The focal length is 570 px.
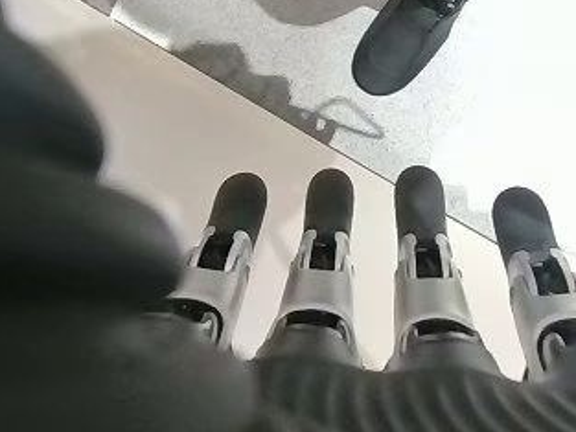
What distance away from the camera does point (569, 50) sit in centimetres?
49.5

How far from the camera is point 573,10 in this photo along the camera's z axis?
48.2 cm

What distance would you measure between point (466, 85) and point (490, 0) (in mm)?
79

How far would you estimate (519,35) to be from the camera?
19.77 inches

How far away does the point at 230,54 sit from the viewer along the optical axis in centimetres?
59.5

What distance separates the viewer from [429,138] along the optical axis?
0.556 meters

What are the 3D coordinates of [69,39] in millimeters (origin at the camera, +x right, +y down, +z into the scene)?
(-184, -152, 501)

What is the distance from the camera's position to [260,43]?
585 mm

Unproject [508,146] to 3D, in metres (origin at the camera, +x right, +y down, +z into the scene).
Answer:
(0.213, -0.068, 0.538)

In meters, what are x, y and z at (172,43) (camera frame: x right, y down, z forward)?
(-0.121, -0.184, 0.609)

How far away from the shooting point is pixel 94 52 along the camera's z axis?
0.502 meters

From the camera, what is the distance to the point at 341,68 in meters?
0.569

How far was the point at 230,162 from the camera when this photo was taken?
42.0 centimetres

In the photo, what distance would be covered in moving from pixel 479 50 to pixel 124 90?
317mm
